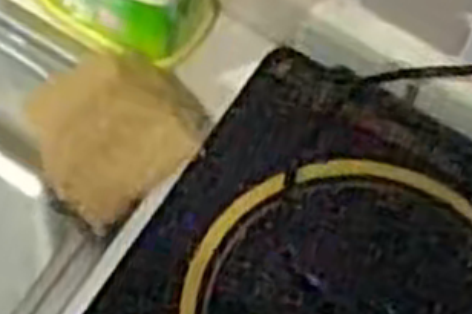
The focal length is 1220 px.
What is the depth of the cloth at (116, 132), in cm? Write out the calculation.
Endpoints: (49, 192), (175, 75)
Real size ≈ 10.6 cm
Size in pixels = √((175 − 49)² + (192 − 75)²) = 172 px
Distance from the camera = focal length × real size / size in pixels = 1220 × 10.6 / 172 = 75.2 cm
